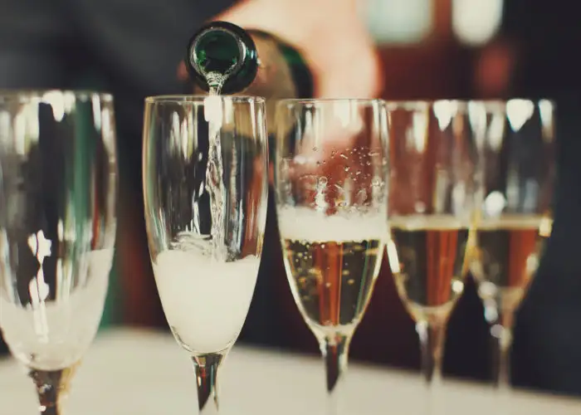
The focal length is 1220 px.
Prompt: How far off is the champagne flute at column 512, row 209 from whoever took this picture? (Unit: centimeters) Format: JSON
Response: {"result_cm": 65.4}

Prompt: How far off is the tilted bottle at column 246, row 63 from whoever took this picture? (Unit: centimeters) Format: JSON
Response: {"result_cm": 49.6}

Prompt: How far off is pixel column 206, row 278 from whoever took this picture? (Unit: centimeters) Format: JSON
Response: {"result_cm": 46.9}

